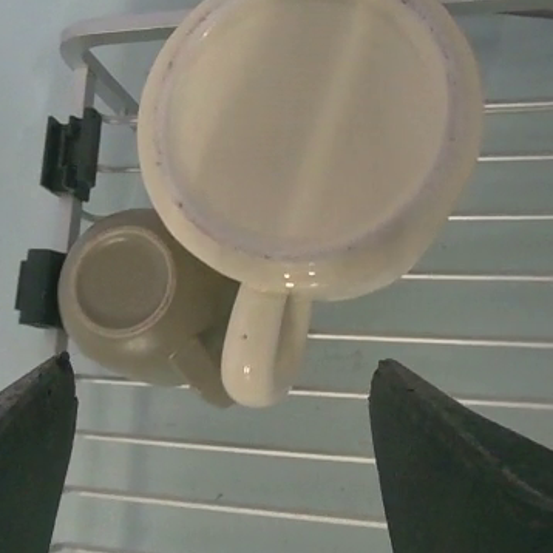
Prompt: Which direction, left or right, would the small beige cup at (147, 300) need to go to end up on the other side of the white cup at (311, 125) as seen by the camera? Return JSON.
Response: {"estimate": "right"}

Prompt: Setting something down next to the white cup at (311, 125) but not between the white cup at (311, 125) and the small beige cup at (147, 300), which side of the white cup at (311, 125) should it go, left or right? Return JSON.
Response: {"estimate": "right"}

